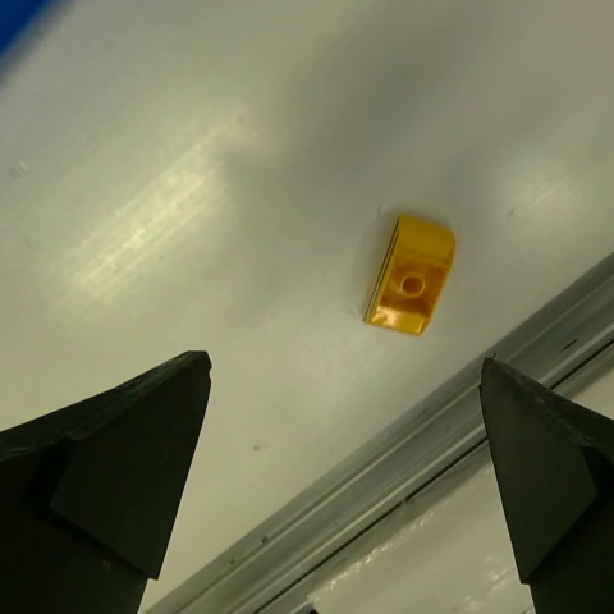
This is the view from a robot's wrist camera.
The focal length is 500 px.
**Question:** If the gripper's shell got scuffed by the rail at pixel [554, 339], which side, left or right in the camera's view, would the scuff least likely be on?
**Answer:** left

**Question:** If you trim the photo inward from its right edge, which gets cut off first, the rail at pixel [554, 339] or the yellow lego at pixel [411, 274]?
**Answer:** the rail

